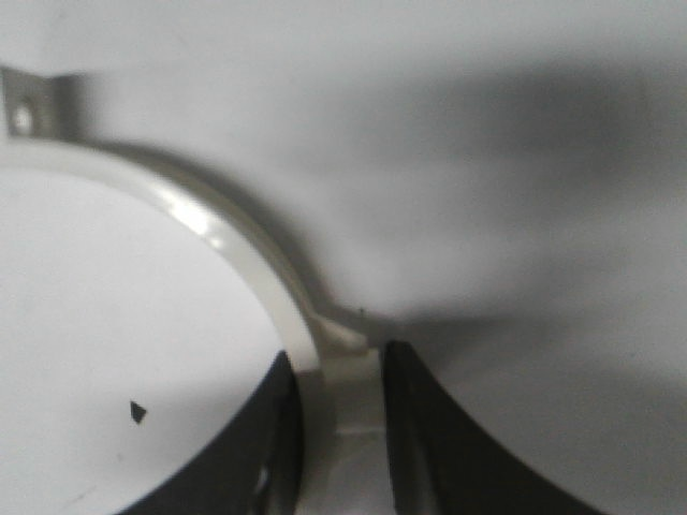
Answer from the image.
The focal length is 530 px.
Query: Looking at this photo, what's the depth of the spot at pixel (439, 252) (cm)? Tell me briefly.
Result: Looks like 12.5 centimetres.
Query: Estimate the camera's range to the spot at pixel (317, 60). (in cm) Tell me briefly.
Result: The camera is 11.9 centimetres from the spot at pixel (317, 60).
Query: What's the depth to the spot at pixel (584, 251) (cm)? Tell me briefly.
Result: Close to 12.5 centimetres.
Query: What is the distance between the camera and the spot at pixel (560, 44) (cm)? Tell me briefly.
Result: 11.9 centimetres, roughly.
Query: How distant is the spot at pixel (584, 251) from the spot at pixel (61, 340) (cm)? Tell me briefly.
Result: Estimated: 12.6 centimetres.
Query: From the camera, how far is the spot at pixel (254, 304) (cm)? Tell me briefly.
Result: Close to 12.6 centimetres.
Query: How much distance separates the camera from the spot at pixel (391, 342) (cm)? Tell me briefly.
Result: About 11.6 centimetres from the camera.
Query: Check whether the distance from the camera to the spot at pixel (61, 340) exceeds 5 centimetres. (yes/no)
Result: yes
